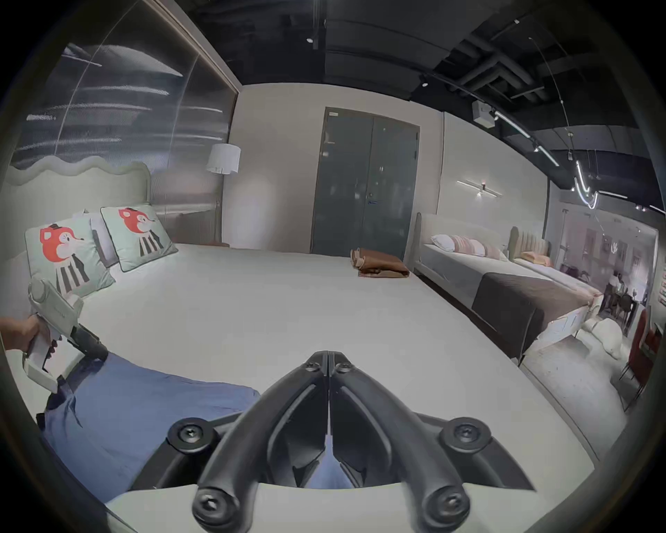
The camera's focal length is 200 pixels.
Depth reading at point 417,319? 0.58 meters
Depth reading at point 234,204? 2.55 meters
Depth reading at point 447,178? 2.61 meters
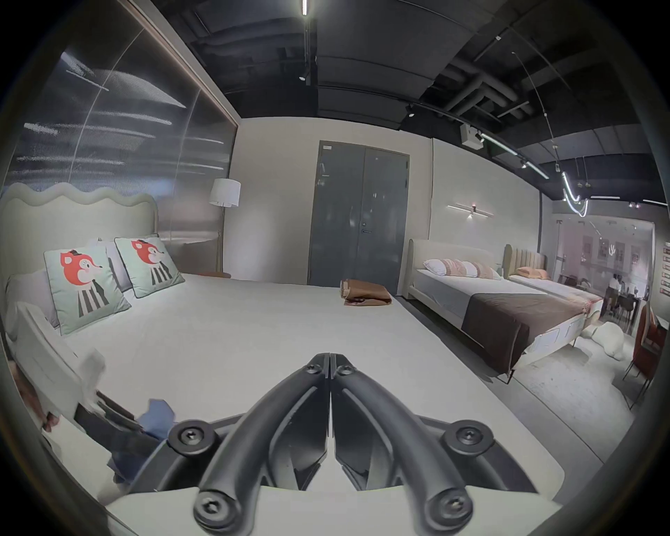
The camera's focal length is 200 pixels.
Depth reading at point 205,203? 2.14 meters
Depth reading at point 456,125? 2.68 meters
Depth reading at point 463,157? 2.79 meters
